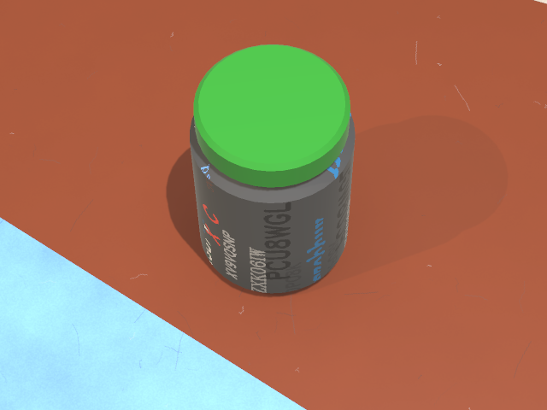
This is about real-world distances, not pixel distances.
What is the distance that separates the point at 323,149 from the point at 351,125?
0.032 metres

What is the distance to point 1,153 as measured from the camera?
1.965ft

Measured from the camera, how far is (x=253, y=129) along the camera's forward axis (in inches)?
19.08

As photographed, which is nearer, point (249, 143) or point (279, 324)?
point (249, 143)

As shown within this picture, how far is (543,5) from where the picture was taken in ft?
2.110

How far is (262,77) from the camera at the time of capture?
19.59 inches

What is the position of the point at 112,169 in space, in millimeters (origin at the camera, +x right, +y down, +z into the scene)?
(-74, -16, 594)

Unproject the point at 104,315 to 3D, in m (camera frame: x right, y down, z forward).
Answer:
(-0.072, 0.047, 0.554)

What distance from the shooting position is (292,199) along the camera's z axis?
0.491 metres

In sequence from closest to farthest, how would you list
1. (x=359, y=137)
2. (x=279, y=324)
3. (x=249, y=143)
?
(x=249, y=143) → (x=279, y=324) → (x=359, y=137)

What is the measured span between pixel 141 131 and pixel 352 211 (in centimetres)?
10.7

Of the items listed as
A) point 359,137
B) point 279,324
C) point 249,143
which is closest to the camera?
point 249,143

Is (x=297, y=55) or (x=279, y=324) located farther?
(x=279, y=324)

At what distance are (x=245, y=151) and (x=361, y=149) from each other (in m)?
0.129

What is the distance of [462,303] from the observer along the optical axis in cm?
55.6

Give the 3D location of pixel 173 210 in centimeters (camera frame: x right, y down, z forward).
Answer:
(-4.5, 0.2, 58.2)

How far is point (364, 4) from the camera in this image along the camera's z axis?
64.4 centimetres

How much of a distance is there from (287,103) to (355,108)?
125 millimetres

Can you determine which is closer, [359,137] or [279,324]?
[279,324]

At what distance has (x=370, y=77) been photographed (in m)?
0.620

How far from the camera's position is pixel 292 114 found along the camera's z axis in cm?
48.8

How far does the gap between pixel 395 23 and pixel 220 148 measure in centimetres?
18.9

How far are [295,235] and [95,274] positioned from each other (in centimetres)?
10.2
